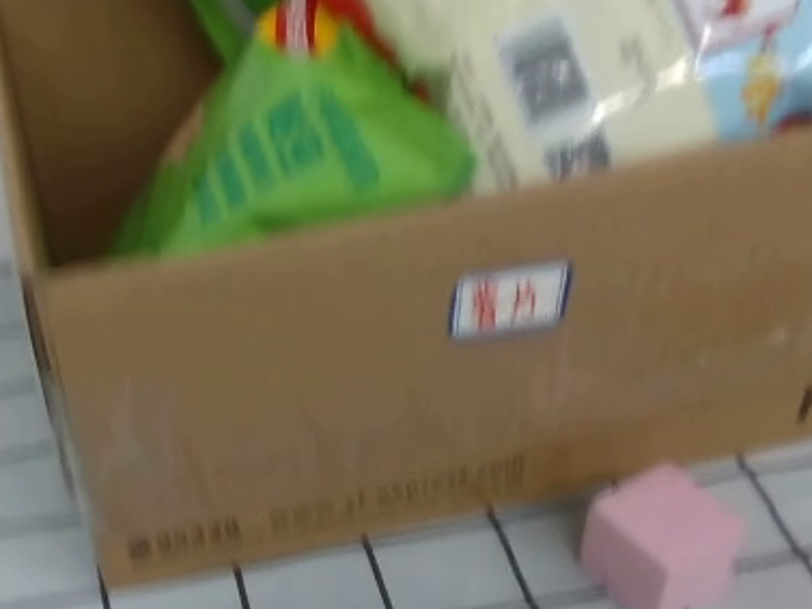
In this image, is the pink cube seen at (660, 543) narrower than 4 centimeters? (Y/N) N.
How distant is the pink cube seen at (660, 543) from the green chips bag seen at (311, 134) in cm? ~17.2 centimeters.
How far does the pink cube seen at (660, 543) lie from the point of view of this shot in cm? ~42.1 centimeters.
